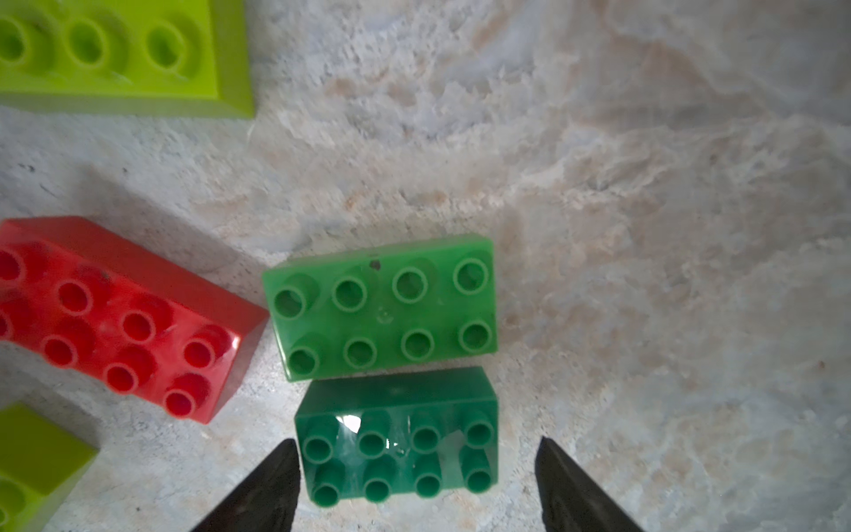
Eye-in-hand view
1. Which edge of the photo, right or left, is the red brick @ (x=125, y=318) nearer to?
left
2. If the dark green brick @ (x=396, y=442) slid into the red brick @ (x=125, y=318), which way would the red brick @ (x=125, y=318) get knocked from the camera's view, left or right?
left
